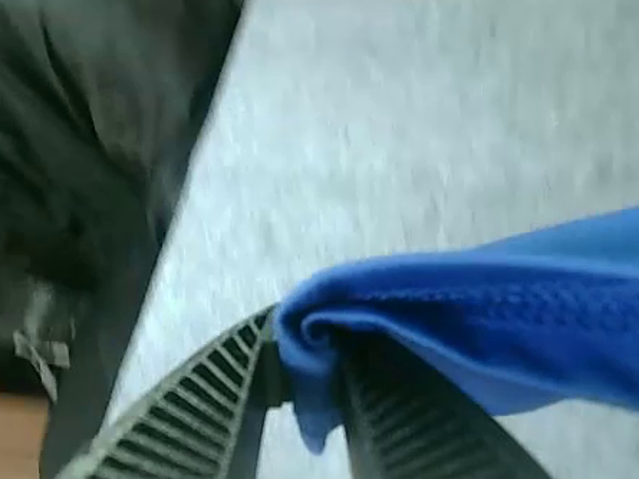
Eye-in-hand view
<question>Out of point (x=570, y=448) and point (x=197, y=280), which one is the farther away?</question>
<answer>Point (x=197, y=280)</answer>
<question>Looking at this photo, what's the depth of point (x=137, y=456)?</question>
<answer>Roughly 4 inches</answer>
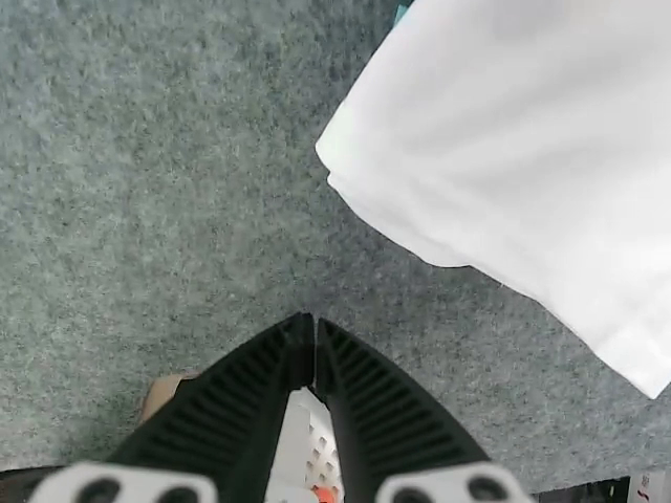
<question>Out of point (x=100, y=151) and point (x=383, y=127), which one is the farther away?</question>
<answer>Point (x=100, y=151)</answer>
<question>Looking at this photo, what's the depth of the white shirt at (x=535, y=167)?</question>
<answer>Roughly 6 inches</answer>
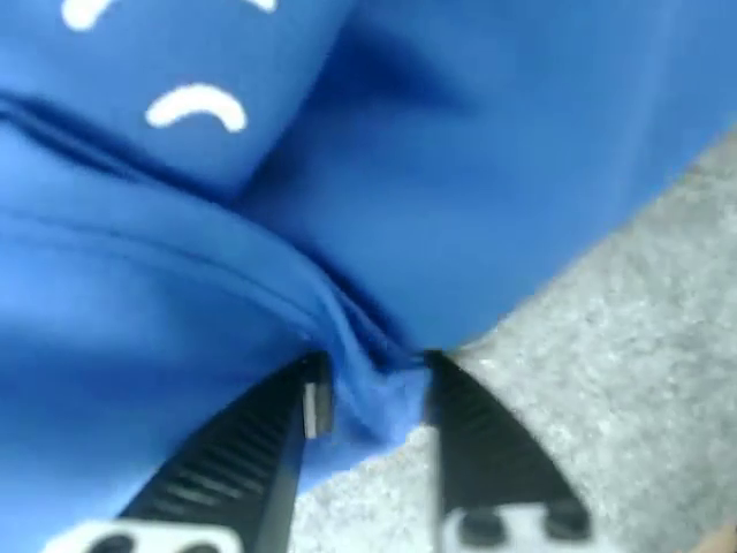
<question>Out of point (x=318, y=360) and point (x=463, y=493), which one is the farther away?</question>
<answer>Point (x=318, y=360)</answer>
<question>Looking at this photo, what's the depth of point (x=560, y=494)?</question>
<answer>Roughly 3 inches</answer>
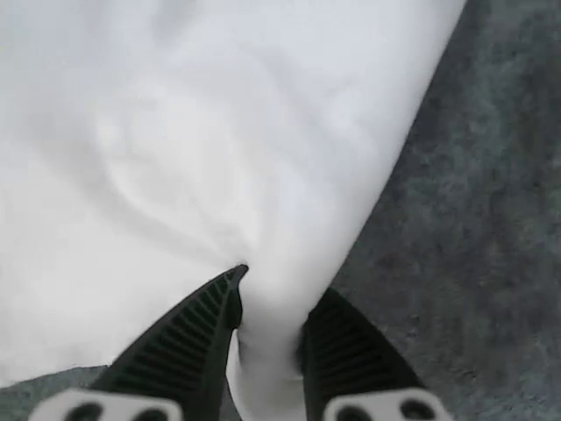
<question>Looking at this photo, what's the depth of point (x=499, y=63)?</question>
<answer>Roughly 5 inches</answer>
